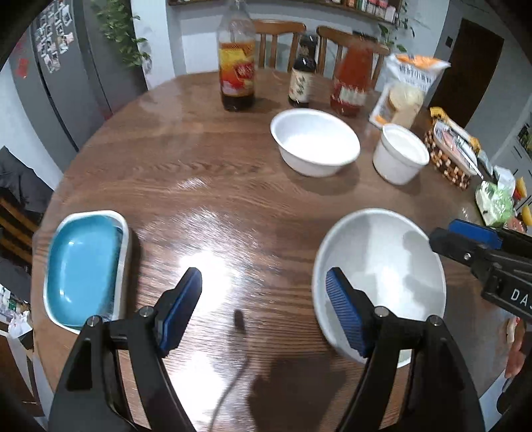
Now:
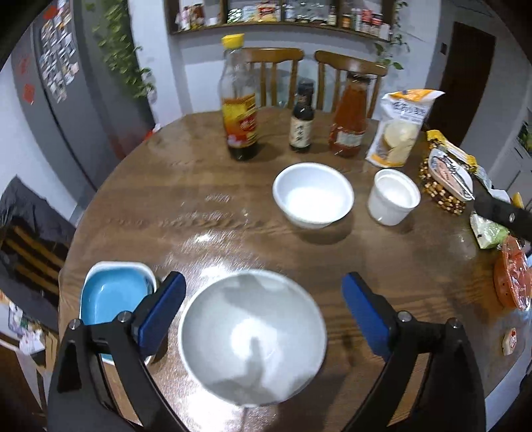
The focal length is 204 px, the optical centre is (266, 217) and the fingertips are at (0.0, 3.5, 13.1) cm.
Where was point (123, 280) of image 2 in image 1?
[93, 231]
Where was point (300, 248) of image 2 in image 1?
[299, 197]
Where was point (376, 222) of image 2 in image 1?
[383, 179]
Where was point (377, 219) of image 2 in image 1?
[384, 176]
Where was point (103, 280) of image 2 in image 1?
[72, 233]
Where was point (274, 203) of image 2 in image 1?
[270, 149]
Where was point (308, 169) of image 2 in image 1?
[309, 116]
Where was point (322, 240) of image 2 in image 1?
[325, 190]
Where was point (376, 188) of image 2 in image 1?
[384, 141]
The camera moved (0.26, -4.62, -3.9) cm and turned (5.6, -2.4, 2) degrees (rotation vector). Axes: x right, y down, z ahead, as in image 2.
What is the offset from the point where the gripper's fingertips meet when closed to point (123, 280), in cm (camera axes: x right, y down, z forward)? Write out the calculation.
Match in image 1: (93, 231)
Lens distortion: too large to triangulate
Depth ≈ 22.7 cm
Right of the camera ≈ -20.4 cm
Down from the camera ≈ 9.0 cm
From the fingertips = (right, down, depth) − fingertips = (-20.4, 9.0, 22.7) − (0.0, 3.5, 13.1) = (-20.4, 5.5, 9.6) cm
Would the fingertips close on that exact spot? no
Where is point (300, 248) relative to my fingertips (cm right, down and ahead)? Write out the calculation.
Match in image 1: (299, 197)
Lens distortion: small
Without the rotation = (299, 197) rotated by (-5.6, 2.4, -2) degrees = (307, 216)
Disparity in y = 216 − 248 = -32 px
Pixels from centre = 216 − 217 = -1 px
Depth = (focal length × move down − pixels from centre × move ahead) ÷ disparity = (204 × (-4.62) − (-1) × (-3.9)) ÷ (-32) = (-942.48 − 3.9) ÷ (-32) = -946.38 ÷ (-32) = 29.6 cm
Right of the camera = (x − centre x) × depth ÷ focal length = (300 − 266) × 29.6 ÷ 204 = 4.9 cm
Down from the camera = (y − centre y) × depth ÷ focal length = (248 − 217) × 29.6 ÷ 204 = 4.5 cm
From the fingertips = (right, down, depth) − fingertips = (4.9, 4.5, 29.6) − (0.0, 3.5, 13.1) = (4.9, 1.0, 16.5) cm
Would the fingertips close on that exact spot? no
